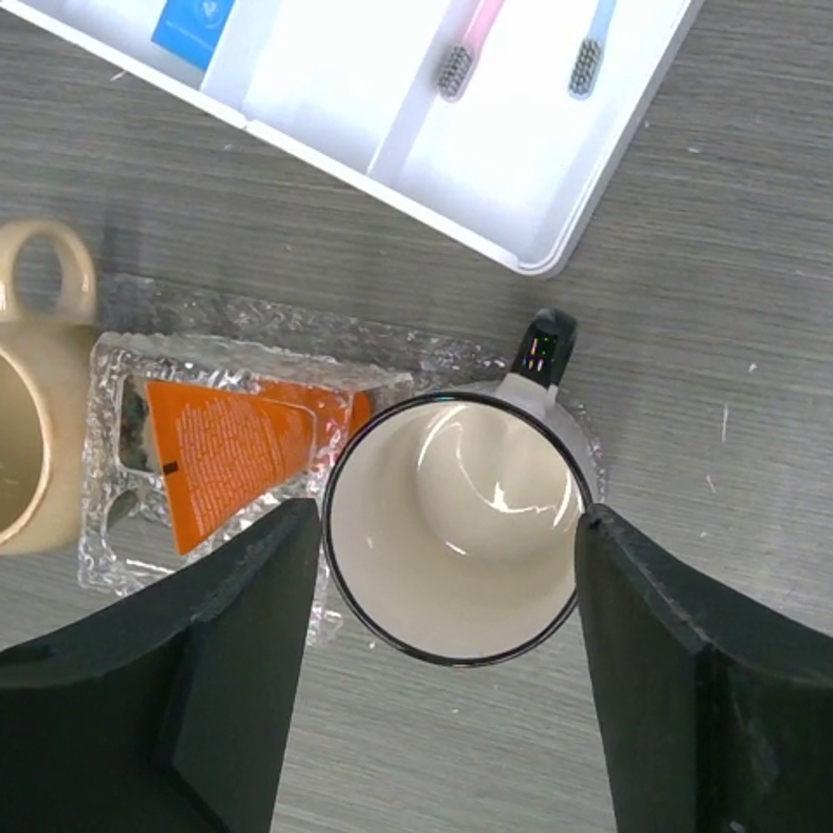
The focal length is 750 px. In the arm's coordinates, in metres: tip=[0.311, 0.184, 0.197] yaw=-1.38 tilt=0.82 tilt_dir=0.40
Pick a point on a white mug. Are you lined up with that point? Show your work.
White mug: at (462, 478)
Where the gripper would land if it went straight down: (533, 440)
Error right in the image ~ -0.032 m
Error up in the image ~ -0.017 m
Image right, in the arm's axes = (cos(yaw), sin(yaw)) = (cos(-1.38), sin(-1.38)) = (0.190, -0.982)
Image up, in the arm's axes = (-sin(yaw), cos(yaw)) = (0.982, 0.190)
Move = error right * image right + error up * image up = -0.032 * (0.190, -0.982) + (-0.017) * (0.982, 0.190) = (-0.023, 0.028) m
New position = tip + move = (0.311, 0.184) + (-0.023, 0.028) = (0.288, 0.212) m
Length of the move = sqrt((-0.023)**2 + 0.028**2) = 0.036 m
Lined up (within 0.02 m)? 0.036 >= 0.02, so no
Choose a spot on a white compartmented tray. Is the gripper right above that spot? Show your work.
White compartmented tray: at (493, 163)
Where the gripper would land if it went straight down: (533, 440)
Error right in the image ~ -0.019 m
Error up in the image ~ 0.116 m
Image right, in the arm's axes = (cos(yaw), sin(yaw)) = (cos(-1.38), sin(-1.38)) = (0.190, -0.982)
Image up, in the arm's axes = (-sin(yaw), cos(yaw)) = (0.982, 0.190)
Move = error right * image right + error up * image up = -0.019 * (0.190, -0.982) + 0.116 * (0.982, 0.190) = (0.110, 0.041) m
New position = tip + move = (0.311, 0.184) + (0.110, 0.041) = (0.421, 0.225) m
Length of the move = sqrt(0.110**2 + 0.041**2) = 0.117 m
Lined up (within 0.02 m)? 0.117 >= 0.02, so no
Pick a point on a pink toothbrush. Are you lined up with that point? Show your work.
Pink toothbrush: at (457, 65)
Where the gripper would land if it went straight down: (533, 440)
Error right in the image ~ -0.034 m
Error up in the image ~ 0.156 m
Image right, in the arm's axes = (cos(yaw), sin(yaw)) = (cos(-1.38), sin(-1.38)) = (0.190, -0.982)
Image up, in the arm's axes = (-sin(yaw), cos(yaw)) = (0.982, 0.190)
Move = error right * image right + error up * image up = -0.034 * (0.190, -0.982) + 0.156 * (0.982, 0.190) = (0.147, 0.063) m
New position = tip + move = (0.311, 0.184) + (0.147, 0.063) = (0.458, 0.247) m
Length of the move = sqrt(0.147**2 + 0.063**2) = 0.160 m
Lined up (within 0.02 m)? 0.160 >= 0.02, so no
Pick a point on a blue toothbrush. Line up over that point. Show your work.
Blue toothbrush: at (590, 52)
Where the gripper would land if it went straight down: (533, 440)
Error right in the image ~ 0.021 m
Error up in the image ~ 0.158 m
Image right, in the arm's axes = (cos(yaw), sin(yaw)) = (cos(-1.38), sin(-1.38)) = (0.190, -0.982)
Image up, in the arm's axes = (-sin(yaw), cos(yaw)) = (0.982, 0.190)
Move = error right * image right + error up * image up = 0.021 * (0.190, -0.982) + 0.158 * (0.982, 0.190) = (0.159, 0.009) m
New position = tip + move = (0.311, 0.184) + (0.159, 0.009) = (0.470, 0.193) m
Length of the move = sqrt(0.159**2 + 0.009**2) = 0.159 m
Already lined up (within 0.02 m)? 0.159 >= 0.02, so no
